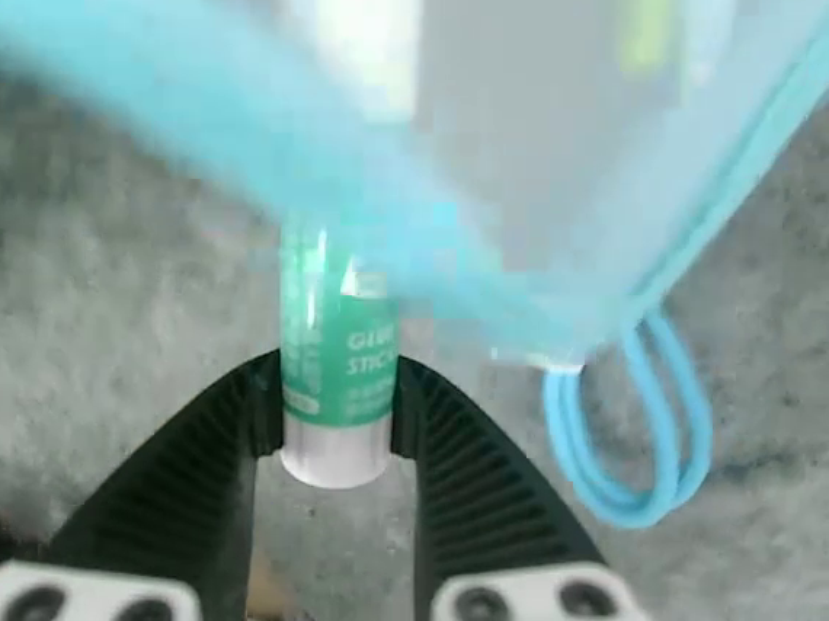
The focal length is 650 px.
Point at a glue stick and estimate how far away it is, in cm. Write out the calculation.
Location: (338, 389)
Endpoints: (281, 352), (397, 352)
Size in the image = 397 - 281 = 116 px
Physical size ≈ 2.1 cm
Depth = focal length × physical size / size in the image = 650 × 2.1 / 116 = 11.8 cm
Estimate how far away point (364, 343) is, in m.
0.113
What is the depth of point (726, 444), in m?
0.216
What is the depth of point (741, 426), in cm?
21.2
